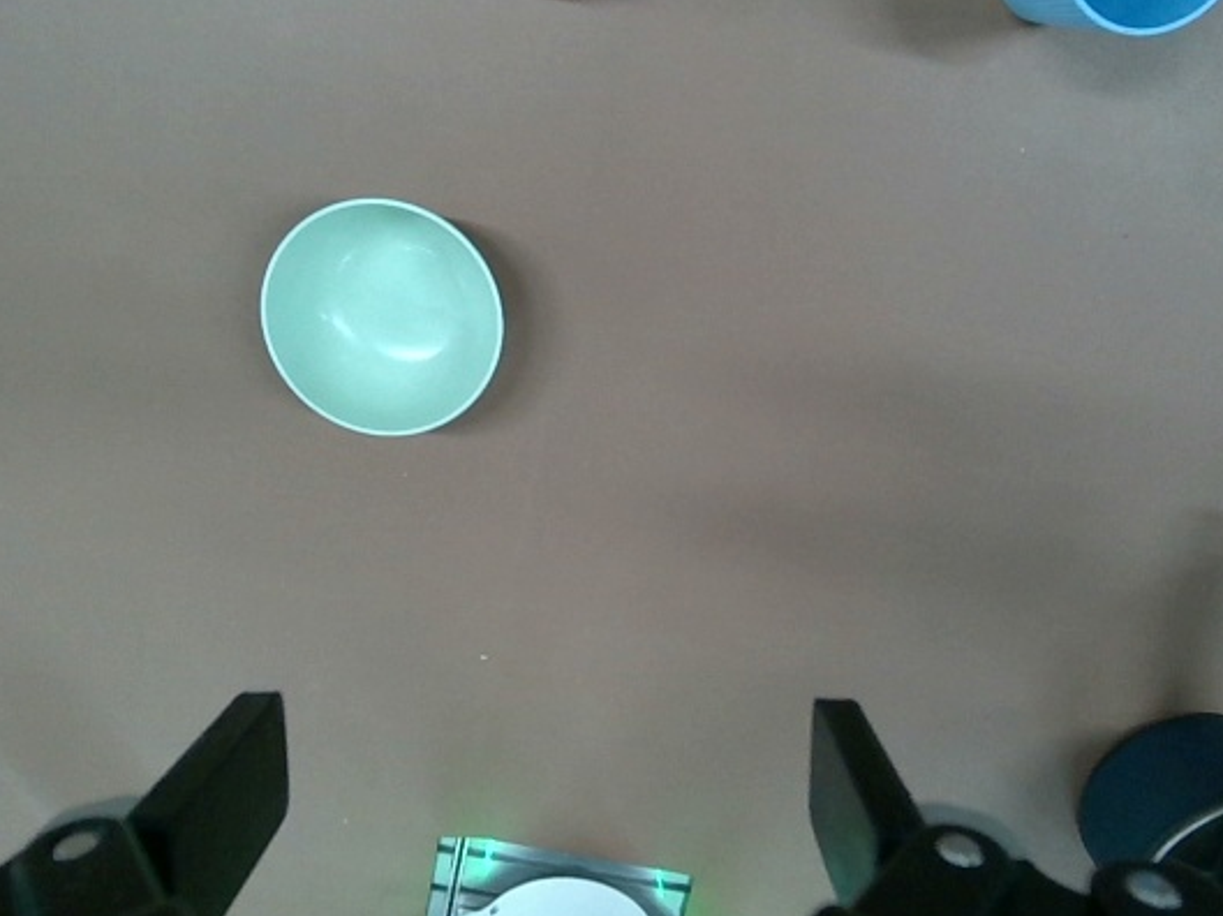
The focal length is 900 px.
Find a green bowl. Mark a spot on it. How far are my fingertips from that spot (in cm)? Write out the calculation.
Where the fingertips would meet: at (557, 718), depth: about 16.4 cm
Green bowl: at (382, 306), depth: about 54.1 cm
Ahead = object depth - fingertip depth = 54.1 - 16.4 = 37.7 cm
Right of the fingertips: about -13.1 cm
Down from the fingertips: about -11.2 cm
Distance = sqrt(ahead^2 + right^2 + down^2) = sqrt(37.7^2 + (-13.1)^2 + (-11.2)^2) = 41.5 cm
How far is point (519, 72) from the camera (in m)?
0.50
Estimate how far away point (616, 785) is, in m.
0.65
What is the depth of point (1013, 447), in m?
0.57
